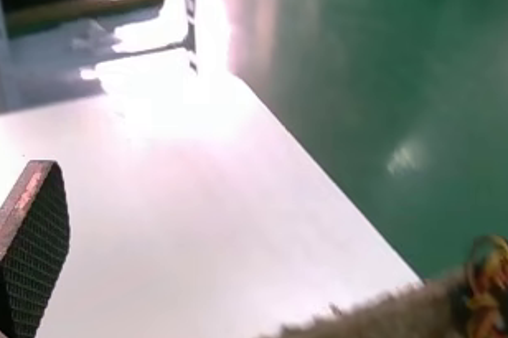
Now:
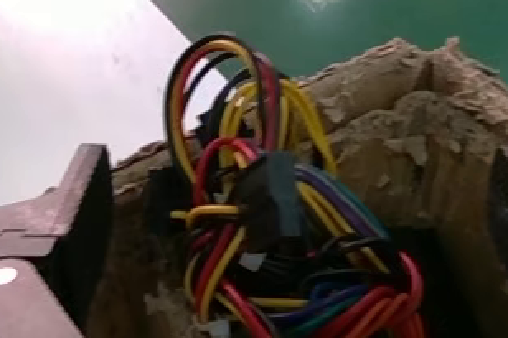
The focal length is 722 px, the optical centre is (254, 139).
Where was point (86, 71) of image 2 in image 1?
[288, 216]
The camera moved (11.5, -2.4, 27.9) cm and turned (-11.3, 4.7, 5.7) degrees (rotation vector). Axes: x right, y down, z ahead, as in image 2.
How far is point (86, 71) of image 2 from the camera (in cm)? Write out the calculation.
Same point in image 1: (288, 216)
Lens distortion: small
Without the rotation = (288, 216) rotated by (11.3, -4.7, -5.7) degrees = (229, 72)
Parallax in x = 229 - 86 = 143 px
Pixels from centre = 229 - 254 = -25 px
Depth = (focal length * move right - pixels from centre * move ahead) / parallax = (722 * 11.5 - (-25) * 27.9) / 143 = (8303 - (-697.5)) / 143 = 9000.5 / 143 = 62.9 cm
